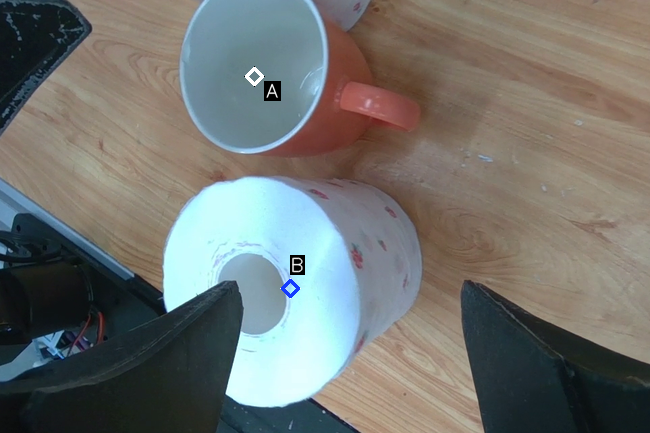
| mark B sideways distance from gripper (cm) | left: 2.6 |
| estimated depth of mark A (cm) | 25.3 |
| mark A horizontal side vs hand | left |
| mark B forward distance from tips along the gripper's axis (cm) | 2.4 |
